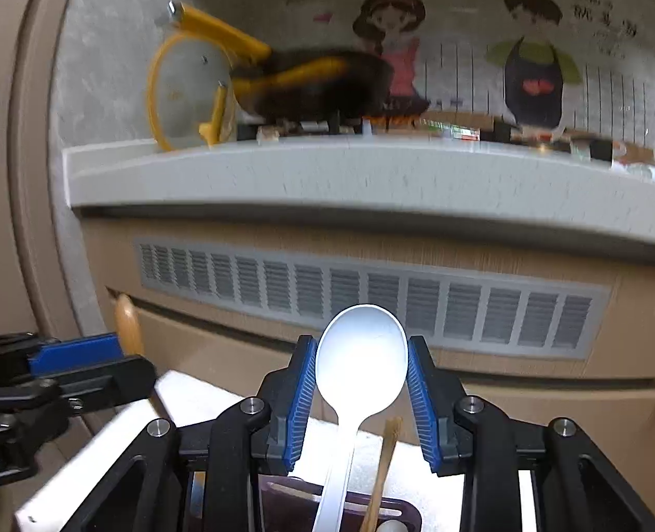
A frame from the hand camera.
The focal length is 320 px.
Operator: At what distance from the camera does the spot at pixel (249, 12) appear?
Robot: 77.6 centimeters
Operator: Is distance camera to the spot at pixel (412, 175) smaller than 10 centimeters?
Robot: No
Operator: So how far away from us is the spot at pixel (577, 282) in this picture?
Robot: 22.0 centimeters
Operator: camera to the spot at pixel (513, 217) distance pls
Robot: 20.9 centimeters
